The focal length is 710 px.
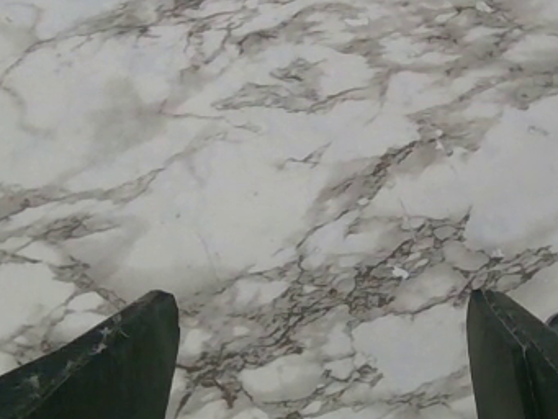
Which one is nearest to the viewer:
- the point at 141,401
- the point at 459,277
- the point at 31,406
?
the point at 31,406

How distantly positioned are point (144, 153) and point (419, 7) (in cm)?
20.4

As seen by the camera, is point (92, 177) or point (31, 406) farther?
point (92, 177)

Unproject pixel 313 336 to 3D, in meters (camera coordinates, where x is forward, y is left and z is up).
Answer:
(0.361, -0.018, -0.064)

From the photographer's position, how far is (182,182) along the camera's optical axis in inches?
16.09

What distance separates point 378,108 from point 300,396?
0.180 metres

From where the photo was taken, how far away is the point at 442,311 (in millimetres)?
362

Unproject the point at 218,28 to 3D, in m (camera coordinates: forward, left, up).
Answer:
(0.464, 0.037, 0.116)

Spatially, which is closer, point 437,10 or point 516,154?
point 516,154

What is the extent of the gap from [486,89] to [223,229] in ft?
0.606

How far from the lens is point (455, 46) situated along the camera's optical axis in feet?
1.473

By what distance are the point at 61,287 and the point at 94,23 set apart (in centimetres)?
18.2

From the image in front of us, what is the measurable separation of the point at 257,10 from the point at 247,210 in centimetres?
15.0

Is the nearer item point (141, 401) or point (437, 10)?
point (141, 401)

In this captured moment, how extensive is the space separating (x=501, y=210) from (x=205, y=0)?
0.780ft

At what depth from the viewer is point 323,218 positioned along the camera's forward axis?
39.3 cm

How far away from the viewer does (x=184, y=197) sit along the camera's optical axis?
0.405m

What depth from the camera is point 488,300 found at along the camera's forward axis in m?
0.135

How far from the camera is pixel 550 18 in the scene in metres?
0.457

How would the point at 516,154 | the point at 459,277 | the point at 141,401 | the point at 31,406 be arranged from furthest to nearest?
the point at 516,154
the point at 459,277
the point at 141,401
the point at 31,406

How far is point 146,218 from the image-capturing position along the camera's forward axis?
1.308 ft

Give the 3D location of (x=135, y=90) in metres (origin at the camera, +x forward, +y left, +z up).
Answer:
(0.443, 0.086, 0.072)

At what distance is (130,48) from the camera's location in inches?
18.10
